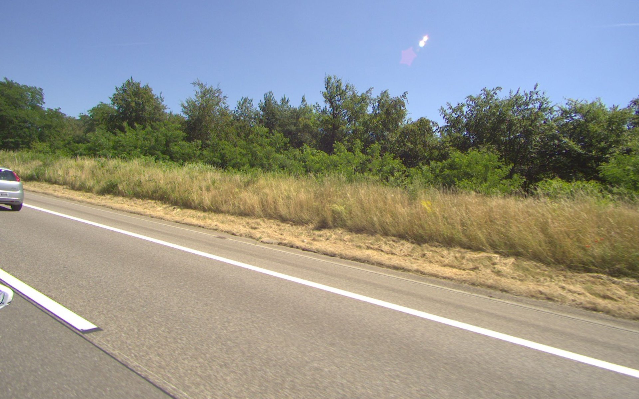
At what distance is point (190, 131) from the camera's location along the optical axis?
47.5m

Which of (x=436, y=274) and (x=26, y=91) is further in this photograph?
(x=26, y=91)

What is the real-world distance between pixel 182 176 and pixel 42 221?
10.6 meters

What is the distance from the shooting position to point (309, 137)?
42.0 metres

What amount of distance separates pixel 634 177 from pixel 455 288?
1908 centimetres

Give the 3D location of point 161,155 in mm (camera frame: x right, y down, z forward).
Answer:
(-19331, -6182, 39732)

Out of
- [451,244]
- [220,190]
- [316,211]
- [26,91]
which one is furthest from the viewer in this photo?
[26,91]

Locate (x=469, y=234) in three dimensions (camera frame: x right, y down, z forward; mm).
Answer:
(4954, 827, 10990)

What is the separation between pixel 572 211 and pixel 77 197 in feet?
86.8

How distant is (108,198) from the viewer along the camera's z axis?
20.8m

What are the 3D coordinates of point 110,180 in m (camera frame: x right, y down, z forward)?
(-13.75, -1.74, 21.52)

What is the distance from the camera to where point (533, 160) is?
107 feet

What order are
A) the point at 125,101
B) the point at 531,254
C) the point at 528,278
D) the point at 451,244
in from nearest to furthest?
1. the point at 528,278
2. the point at 531,254
3. the point at 451,244
4. the point at 125,101

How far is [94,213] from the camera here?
48.5 ft

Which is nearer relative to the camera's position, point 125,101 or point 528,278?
point 528,278

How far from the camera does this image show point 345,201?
14088 millimetres

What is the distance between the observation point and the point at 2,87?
71.2 metres

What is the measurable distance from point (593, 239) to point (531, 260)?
175 centimetres

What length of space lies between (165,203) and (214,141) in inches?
908

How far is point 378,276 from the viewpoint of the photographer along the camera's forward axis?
838cm

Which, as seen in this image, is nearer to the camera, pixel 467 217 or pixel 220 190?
pixel 467 217

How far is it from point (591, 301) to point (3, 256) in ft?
38.6

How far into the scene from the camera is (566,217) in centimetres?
1055
